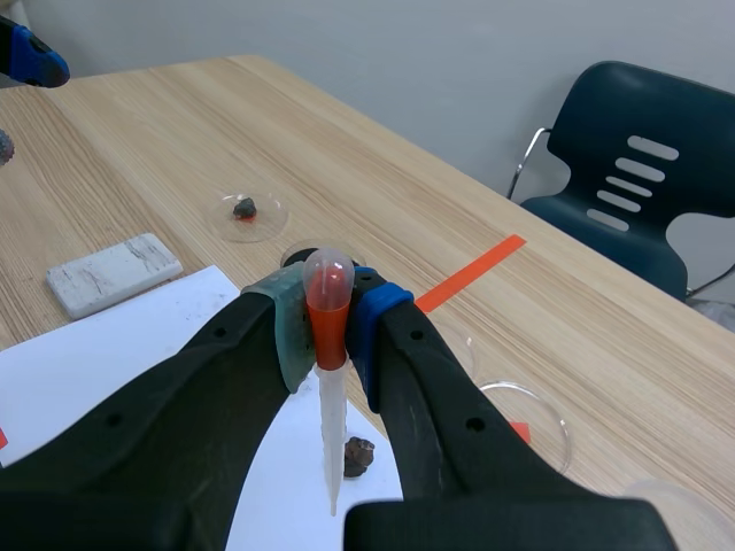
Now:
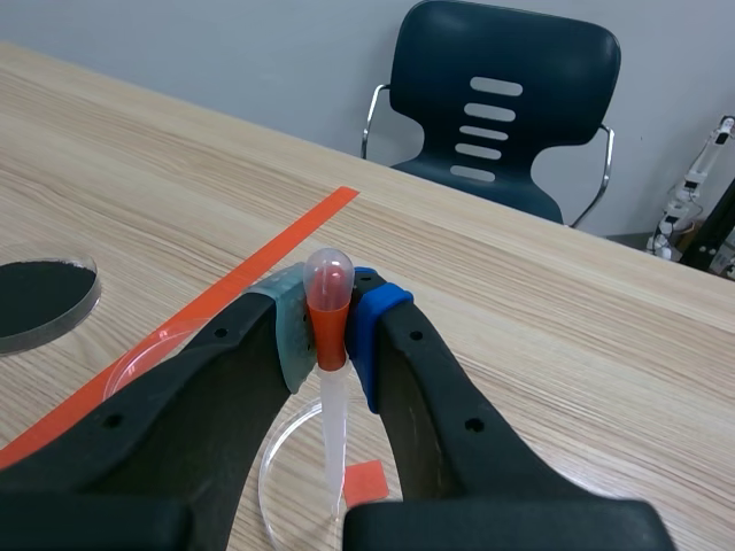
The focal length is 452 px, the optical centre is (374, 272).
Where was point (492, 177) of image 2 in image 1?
[626, 227]
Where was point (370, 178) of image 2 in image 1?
[532, 229]
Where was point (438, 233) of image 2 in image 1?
[581, 287]
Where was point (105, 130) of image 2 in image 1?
[349, 154]
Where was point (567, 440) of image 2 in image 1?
[646, 450]
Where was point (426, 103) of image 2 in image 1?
[581, 151]
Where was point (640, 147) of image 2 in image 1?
out of view
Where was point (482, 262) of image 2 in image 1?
[611, 317]
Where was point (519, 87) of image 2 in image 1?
[675, 153]
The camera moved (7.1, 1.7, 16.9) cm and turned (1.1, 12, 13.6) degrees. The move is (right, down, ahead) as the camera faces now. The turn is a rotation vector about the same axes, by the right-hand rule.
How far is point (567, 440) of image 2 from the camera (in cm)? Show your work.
In image 1: (646, 450)
Lens distortion: small
Corrected for the turn = (646, 450) rotated by (-1.1, -12, -13.6) degrees = (562, 389)
Parallax in y = 389 - 440 = -51 px
Pixels from centre = 389 - 272 = 117 px
Depth = (focal length · move down - pixels from centre · move ahead) / parallax = (452 · 1.7 - 117 · 16.9) / (-51) = (768.4 - 1977.3) / (-51) = -1208.9 / (-51) = 23.7 cm
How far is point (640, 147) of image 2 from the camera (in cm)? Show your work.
In image 1: out of view, so can't triangulate
Depth by eye ≈ 131.8 cm
